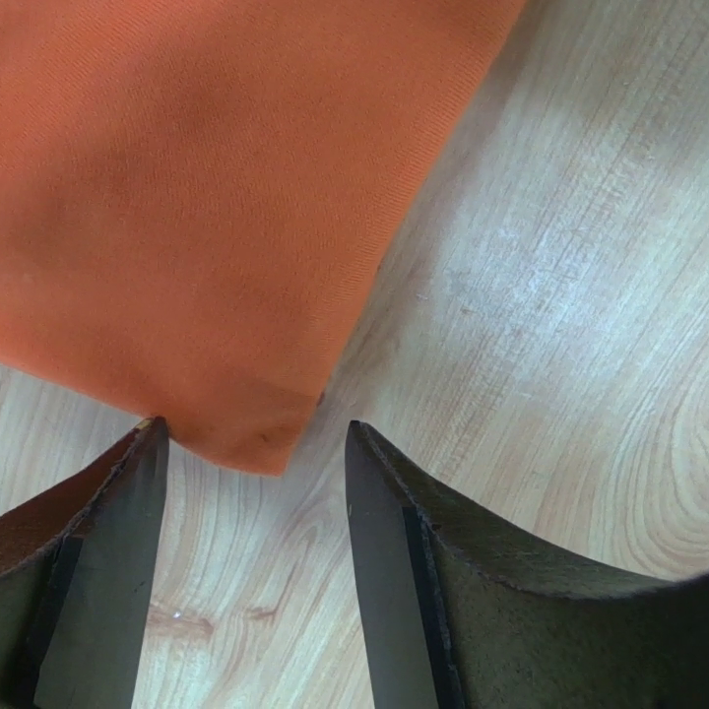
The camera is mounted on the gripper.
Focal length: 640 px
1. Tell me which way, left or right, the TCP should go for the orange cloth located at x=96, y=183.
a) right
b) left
b
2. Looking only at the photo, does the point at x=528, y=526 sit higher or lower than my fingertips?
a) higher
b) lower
b
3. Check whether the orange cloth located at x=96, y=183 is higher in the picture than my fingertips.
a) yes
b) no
a
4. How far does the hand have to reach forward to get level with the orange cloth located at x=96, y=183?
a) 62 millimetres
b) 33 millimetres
b
